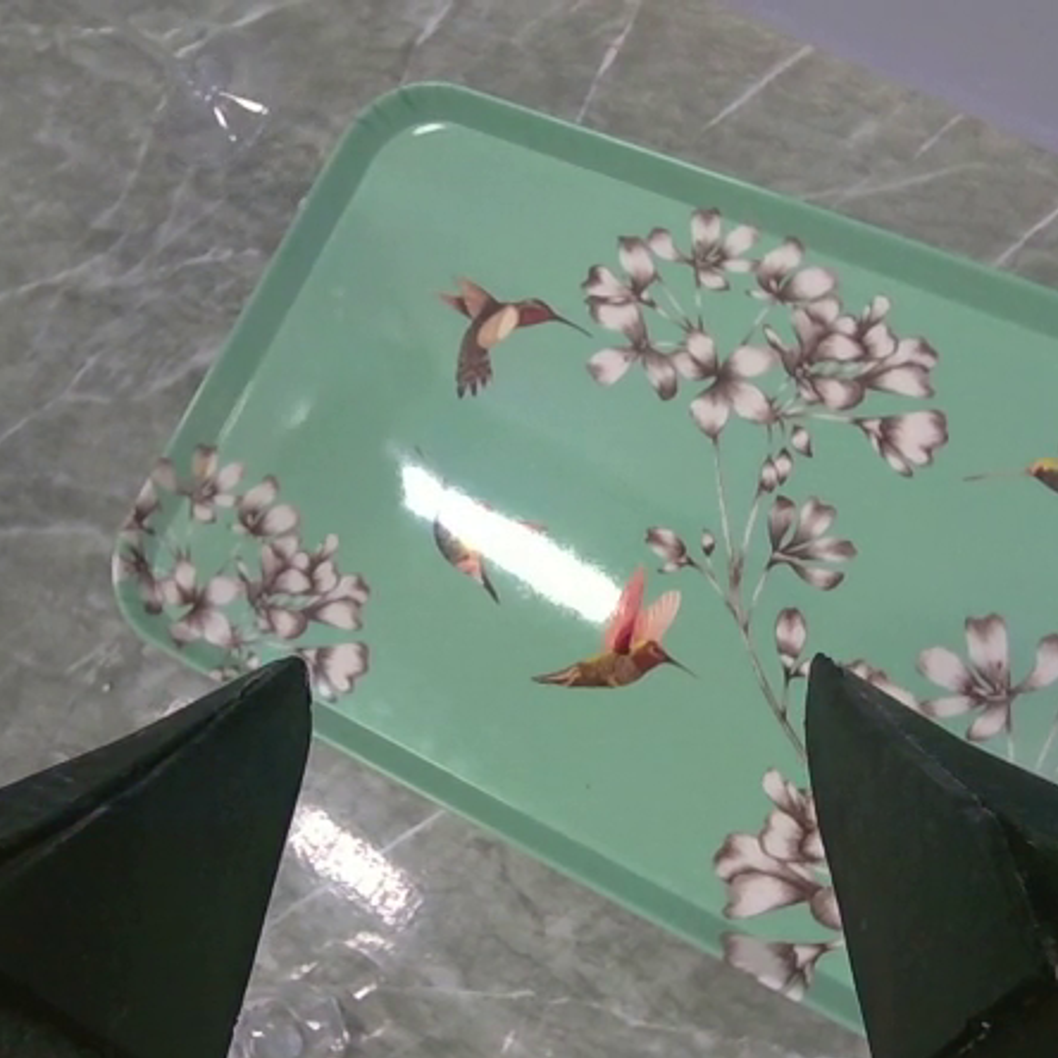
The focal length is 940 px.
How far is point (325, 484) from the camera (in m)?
0.44
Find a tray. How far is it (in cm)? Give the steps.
Pixel: (415, 487)
Endpoints: (534, 852), (877, 232)
Size in the image = √((877 − 534)² + (852 − 232)²) = 709 px
True size ≈ 30.9 cm
Distance = focal length × true size / size in the image = 940 × 30.9 / 709 = 41.0 cm
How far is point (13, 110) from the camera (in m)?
0.53
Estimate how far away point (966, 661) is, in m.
0.38
